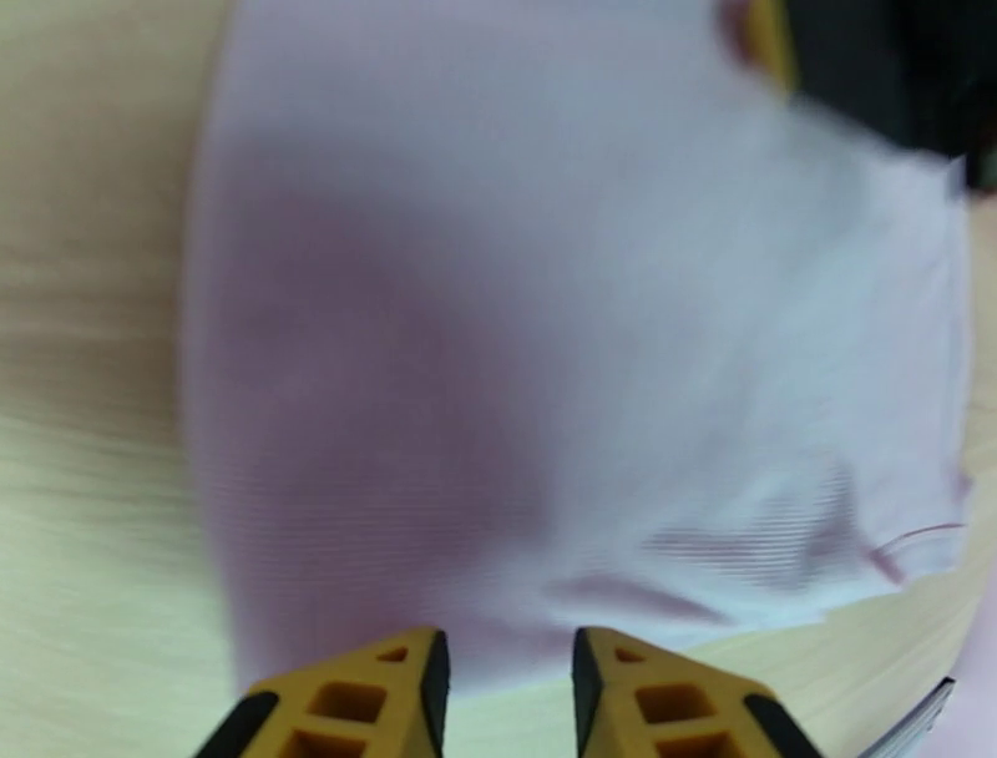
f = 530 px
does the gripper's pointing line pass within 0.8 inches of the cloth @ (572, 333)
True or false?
false

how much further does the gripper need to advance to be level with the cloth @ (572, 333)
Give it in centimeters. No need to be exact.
It's 6 centimeters.

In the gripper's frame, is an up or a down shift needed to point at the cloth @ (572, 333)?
It's up in the gripper's frame.

